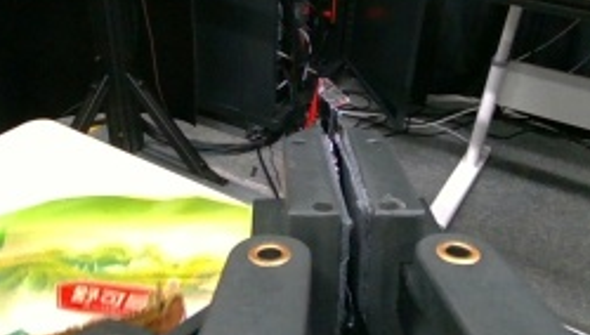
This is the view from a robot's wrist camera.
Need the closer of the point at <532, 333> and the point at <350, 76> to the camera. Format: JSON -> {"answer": "point at <532, 333>"}
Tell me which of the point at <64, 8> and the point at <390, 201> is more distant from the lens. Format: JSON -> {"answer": "point at <64, 8>"}
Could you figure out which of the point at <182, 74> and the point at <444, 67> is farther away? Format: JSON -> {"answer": "point at <444, 67>"}
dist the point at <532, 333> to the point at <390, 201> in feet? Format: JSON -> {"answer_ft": 0.1}
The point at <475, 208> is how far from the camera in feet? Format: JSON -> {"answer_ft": 5.1}
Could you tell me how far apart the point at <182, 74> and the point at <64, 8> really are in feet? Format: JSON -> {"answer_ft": 1.3}
